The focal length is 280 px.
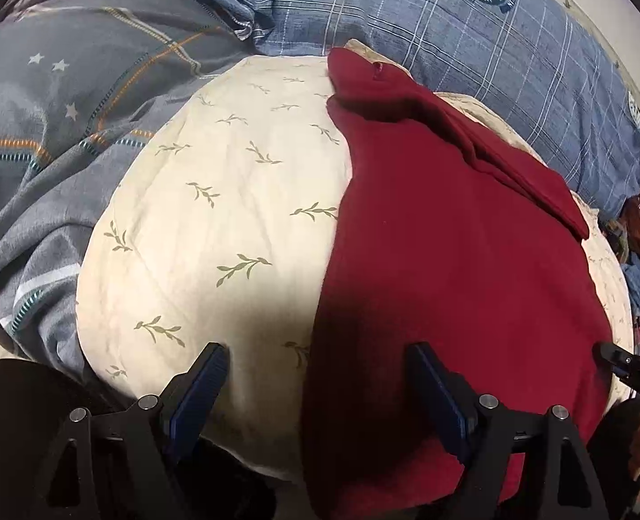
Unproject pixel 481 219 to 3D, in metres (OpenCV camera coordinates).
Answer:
(0.115, -0.030, 0.172)

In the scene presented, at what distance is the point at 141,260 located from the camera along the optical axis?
0.107m

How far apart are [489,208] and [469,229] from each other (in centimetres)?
5.5

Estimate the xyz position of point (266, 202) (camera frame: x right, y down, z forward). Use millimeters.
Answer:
(-27, -29, 136)

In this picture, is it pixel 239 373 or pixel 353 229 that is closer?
pixel 239 373

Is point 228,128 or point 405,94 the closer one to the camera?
point 228,128

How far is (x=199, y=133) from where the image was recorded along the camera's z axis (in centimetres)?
15.4

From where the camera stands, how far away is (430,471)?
0.080 m

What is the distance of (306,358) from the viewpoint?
0.376 feet

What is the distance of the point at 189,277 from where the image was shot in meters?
0.111

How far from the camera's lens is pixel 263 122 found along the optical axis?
171 mm

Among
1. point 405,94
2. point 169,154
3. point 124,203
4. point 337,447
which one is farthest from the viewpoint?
point 405,94

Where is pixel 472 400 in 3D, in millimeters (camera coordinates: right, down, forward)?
(46, 42, 66)

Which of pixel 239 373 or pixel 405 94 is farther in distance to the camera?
pixel 405 94

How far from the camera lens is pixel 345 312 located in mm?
117

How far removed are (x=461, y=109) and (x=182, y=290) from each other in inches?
20.79

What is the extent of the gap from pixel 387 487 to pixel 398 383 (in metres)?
0.046

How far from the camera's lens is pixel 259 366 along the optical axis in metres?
0.109

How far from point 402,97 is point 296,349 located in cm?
20.4

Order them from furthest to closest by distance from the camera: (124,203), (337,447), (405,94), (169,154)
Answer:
(405,94) → (169,154) → (124,203) → (337,447)

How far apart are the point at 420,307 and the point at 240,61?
0.421 meters

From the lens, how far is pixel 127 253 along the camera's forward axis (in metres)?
0.106

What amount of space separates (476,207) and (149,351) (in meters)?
0.217
